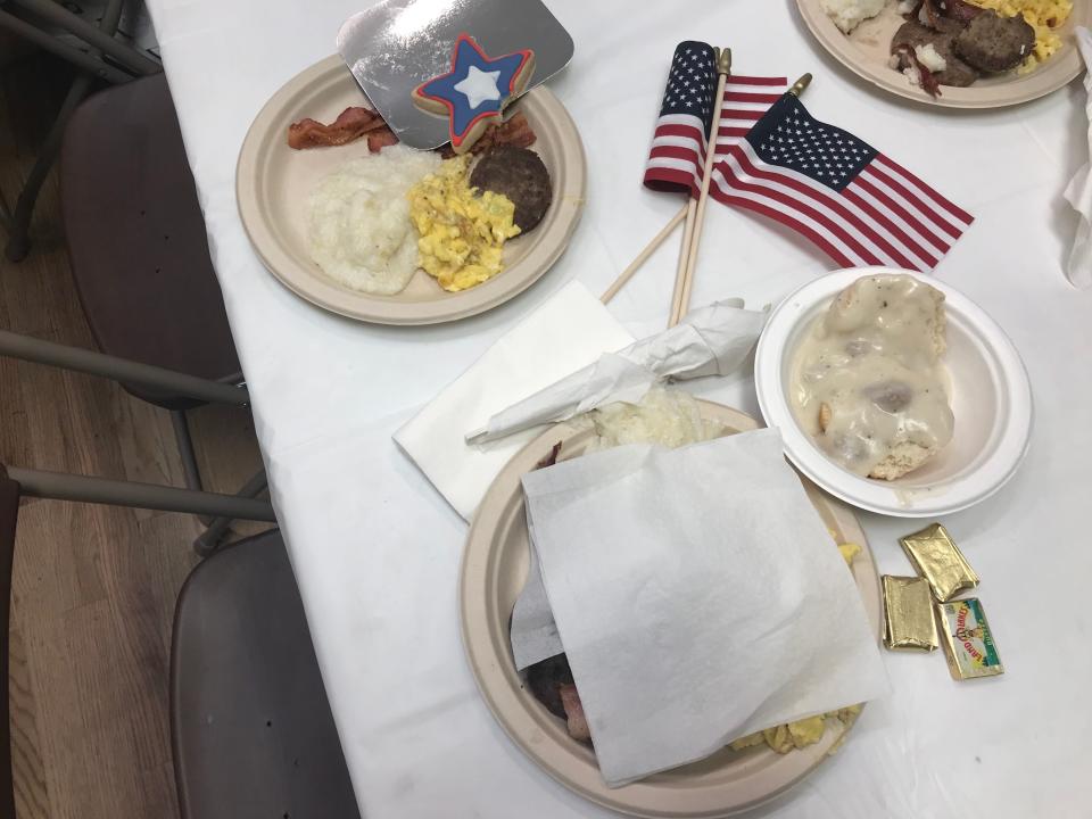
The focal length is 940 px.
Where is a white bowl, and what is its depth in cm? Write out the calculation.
Location: (970, 397)
Edge pixels: (757, 352), (1025, 445)
Span in pixels = √((1025 − 757)² + (445 − 352)²) = 284 px
Actual span ≈ 16.6 cm
Depth = focal length × actual span / span in pixels = 940 × 16.6 / 284 = 54.9 cm
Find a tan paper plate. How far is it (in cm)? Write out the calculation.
Location: (300, 171)
Edge pixels: (236, 181), (573, 229)
Span in pixels = √((573 − 236)² + (229 − 181)²) = 340 px
Actual span ≈ 22.3 cm
Depth = focal length × actual span / span in pixels = 940 × 22.3 / 340 = 61.7 cm
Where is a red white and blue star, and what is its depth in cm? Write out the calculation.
Location: (474, 88)
Edge pixels: (433, 112), (529, 49)
Span in pixels = √((529 − 433)² + (112 − 49)²) = 115 px
Actual span ≈ 7.7 cm
Depth = focal length × actual span / span in pixels = 940 × 7.7 / 115 = 62.9 cm
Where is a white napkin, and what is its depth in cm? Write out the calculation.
Location: (697, 597)
Edge pixels: (564, 464), (810, 713)
Span in pixels = √((810 − 564)² + (713 − 464)²) = 350 px
Actual span ≈ 18.0 cm
Depth = focal length × actual span / span in pixels = 940 × 18.0 / 350 = 48.3 cm
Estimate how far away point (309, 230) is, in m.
0.621
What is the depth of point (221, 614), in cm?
68.6
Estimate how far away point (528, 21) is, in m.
0.662
